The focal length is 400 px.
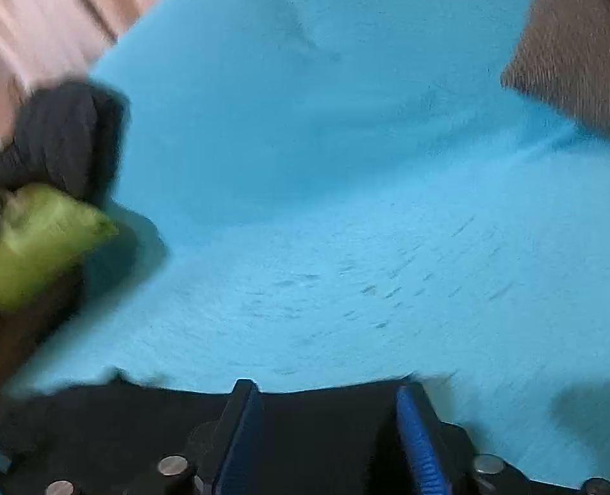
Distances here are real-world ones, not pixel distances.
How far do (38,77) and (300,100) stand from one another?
1.202 meters

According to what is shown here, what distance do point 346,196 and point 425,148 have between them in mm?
140

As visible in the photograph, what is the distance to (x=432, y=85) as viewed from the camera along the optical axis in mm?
526

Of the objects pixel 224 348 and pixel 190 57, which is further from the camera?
pixel 190 57

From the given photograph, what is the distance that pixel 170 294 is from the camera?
616 mm

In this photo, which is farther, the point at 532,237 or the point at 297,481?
the point at 532,237

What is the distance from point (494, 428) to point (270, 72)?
598mm

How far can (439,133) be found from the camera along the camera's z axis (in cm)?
54.5

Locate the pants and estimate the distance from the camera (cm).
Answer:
(314, 476), 20.9 cm

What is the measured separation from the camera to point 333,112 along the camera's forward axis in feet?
1.950

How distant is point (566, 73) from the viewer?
34.1cm

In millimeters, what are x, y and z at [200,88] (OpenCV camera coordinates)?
(-191, -292, 666)

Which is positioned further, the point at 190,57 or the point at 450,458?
the point at 190,57

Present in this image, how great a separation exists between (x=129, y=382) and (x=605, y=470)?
46.5cm

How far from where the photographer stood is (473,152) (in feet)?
1.720

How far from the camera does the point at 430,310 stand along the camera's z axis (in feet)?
0.972

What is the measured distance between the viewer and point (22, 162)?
90.1 cm

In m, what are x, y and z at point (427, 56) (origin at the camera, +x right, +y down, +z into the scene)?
(0.174, -0.284, 0.513)
